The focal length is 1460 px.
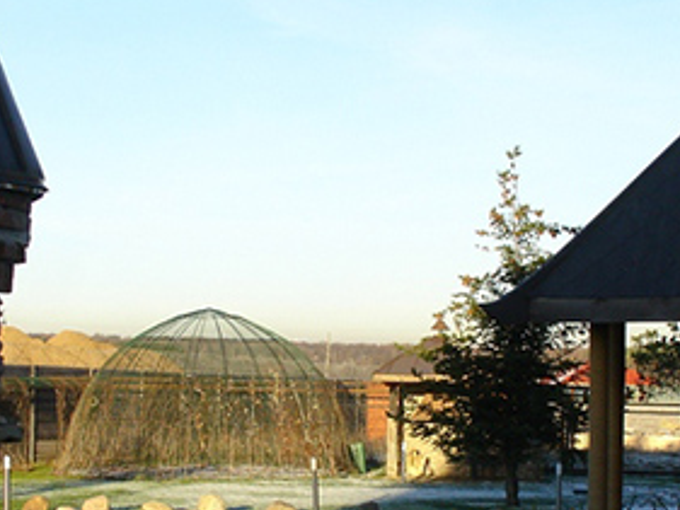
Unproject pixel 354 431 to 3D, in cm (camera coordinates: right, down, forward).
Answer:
(39, 480, 3949)

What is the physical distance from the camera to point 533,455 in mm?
30367

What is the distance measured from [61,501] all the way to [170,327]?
34.1 ft

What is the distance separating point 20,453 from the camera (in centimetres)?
3285

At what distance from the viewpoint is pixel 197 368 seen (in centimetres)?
3424

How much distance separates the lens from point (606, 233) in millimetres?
16571

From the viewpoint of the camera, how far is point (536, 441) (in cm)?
2566

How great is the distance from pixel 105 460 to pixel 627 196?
17.6 m

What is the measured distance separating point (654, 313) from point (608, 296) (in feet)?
1.83

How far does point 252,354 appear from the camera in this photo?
35162 mm

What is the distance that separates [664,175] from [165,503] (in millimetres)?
12132

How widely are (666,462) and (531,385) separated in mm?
10619

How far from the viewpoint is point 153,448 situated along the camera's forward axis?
3203 cm

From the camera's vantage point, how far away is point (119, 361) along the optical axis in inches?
1316

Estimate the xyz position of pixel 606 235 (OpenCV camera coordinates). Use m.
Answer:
(2.99, -0.21, 16.54)

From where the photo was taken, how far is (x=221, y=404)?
32.5 metres

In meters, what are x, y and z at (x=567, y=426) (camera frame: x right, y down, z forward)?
(4.12, 3.12, 26.47)
